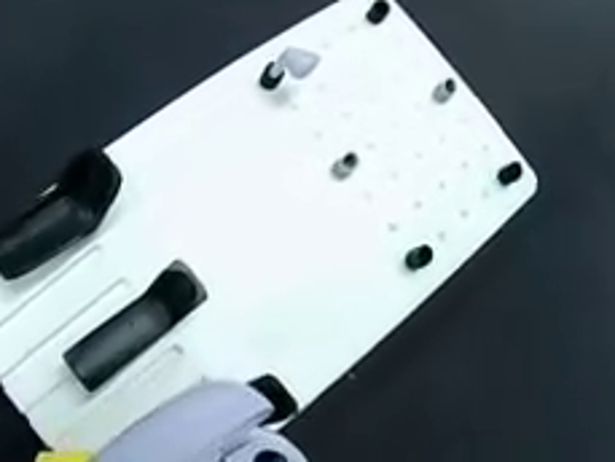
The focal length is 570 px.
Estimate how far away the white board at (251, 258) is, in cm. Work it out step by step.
Physical size ≈ 15.7 cm
Endpoints: (147, 121), (341, 376)
Apparent size = sqrt((341 - 147)^2 + (376 - 121)^2) = 320 px
Depth = focal length * physical size / apparent size = 570 * 15.7 / 320 = 28.0 cm
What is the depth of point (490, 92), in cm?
32.3
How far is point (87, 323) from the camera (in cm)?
24.9
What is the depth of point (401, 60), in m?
0.302
